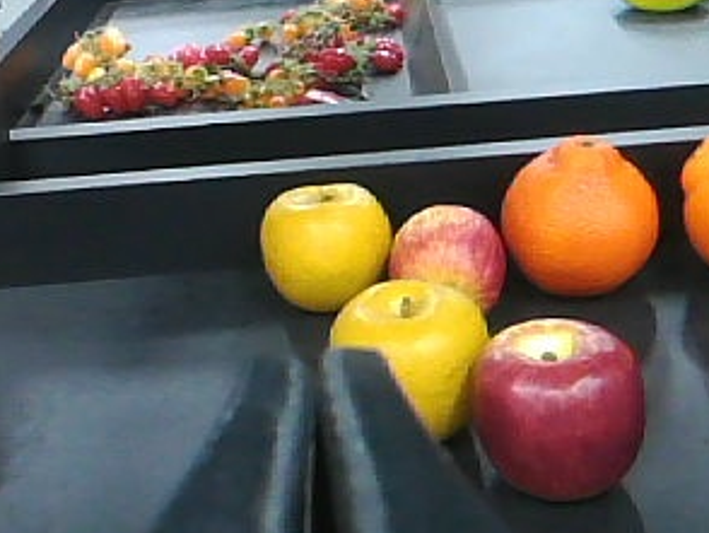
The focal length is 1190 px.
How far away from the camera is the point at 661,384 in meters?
0.658

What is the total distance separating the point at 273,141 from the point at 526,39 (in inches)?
17.75

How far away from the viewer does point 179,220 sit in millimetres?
810

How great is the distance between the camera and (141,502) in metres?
0.600

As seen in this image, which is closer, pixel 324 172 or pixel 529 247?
pixel 529 247

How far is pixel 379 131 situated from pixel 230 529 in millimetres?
812

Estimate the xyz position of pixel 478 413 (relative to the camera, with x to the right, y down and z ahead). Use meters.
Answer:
(0.058, 0.068, 0.569)

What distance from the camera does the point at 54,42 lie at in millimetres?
1267

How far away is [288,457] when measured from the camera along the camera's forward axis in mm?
95

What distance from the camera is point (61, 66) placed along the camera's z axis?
50.16 inches

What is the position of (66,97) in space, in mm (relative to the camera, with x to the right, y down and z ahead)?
(-279, -163, 1146)

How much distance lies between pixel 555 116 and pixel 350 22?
18.62 inches

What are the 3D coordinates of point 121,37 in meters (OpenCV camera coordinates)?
(-0.252, -0.249, 1.279)

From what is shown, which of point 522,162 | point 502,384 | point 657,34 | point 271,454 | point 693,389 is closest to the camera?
point 271,454

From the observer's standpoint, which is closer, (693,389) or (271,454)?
(271,454)

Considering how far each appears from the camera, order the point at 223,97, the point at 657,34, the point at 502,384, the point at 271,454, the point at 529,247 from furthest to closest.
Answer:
the point at 657,34 → the point at 223,97 → the point at 529,247 → the point at 502,384 → the point at 271,454

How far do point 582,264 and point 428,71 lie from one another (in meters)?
0.436

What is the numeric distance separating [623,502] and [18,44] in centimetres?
79.5

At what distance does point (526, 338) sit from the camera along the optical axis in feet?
1.889

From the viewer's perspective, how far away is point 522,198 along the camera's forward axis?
2.420 ft

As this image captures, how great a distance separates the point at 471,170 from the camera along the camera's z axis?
31.06 inches

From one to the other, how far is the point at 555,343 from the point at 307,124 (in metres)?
0.370

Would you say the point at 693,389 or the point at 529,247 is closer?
the point at 693,389
